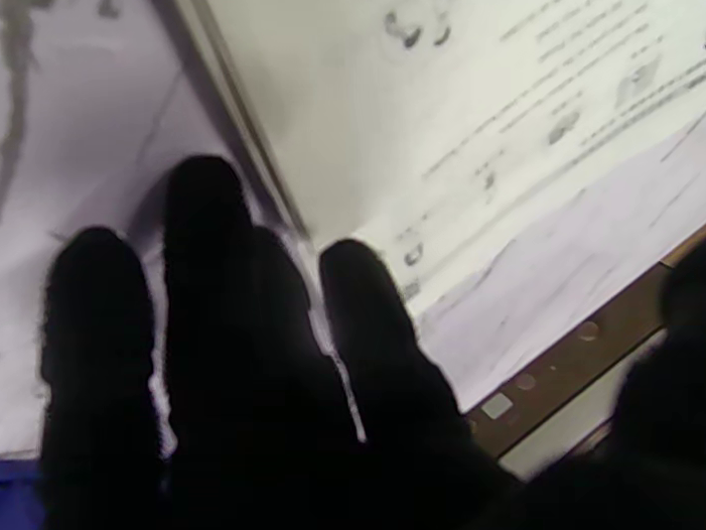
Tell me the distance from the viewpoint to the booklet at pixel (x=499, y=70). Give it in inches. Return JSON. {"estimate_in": 6.0}
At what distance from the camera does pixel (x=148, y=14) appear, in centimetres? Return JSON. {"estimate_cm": 9.1}
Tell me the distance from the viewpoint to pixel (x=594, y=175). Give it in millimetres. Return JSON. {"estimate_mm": 231}
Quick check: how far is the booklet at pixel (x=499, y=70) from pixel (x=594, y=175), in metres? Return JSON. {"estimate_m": 0.098}
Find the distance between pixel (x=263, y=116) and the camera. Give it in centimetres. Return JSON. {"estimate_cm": 11.7}
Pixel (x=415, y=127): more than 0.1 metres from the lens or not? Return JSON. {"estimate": true}
